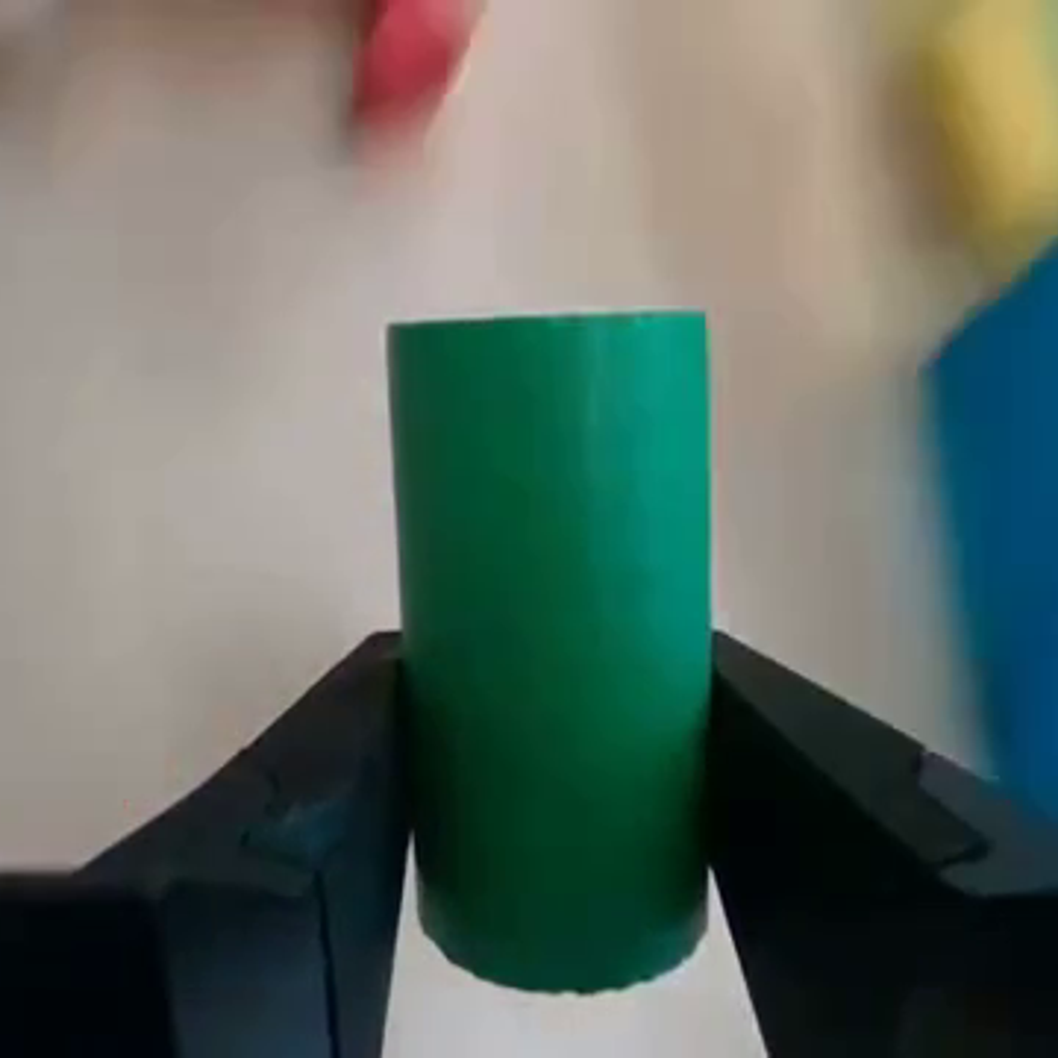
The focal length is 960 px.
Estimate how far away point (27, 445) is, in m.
0.21
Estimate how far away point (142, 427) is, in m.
0.22
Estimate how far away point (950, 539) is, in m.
0.26
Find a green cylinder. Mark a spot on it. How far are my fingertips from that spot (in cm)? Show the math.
Where the fingertips would meet: pixel (536, 687), depth ≈ 10.9 cm
Green cylinder: pixel (548, 407), depth ≈ 7.8 cm
Forward = object depth - fingertip depth = 7.8 - 10.9 = -3.1 cm
Right of the fingertips ≈ -0.2 cm
Down from the fingertips ≈ -2.8 cm
Straight-line distance = √(forward² + right² + down²) = √((-3.1)² + (-0.2)² + (-2.8)²) = 4.2 cm
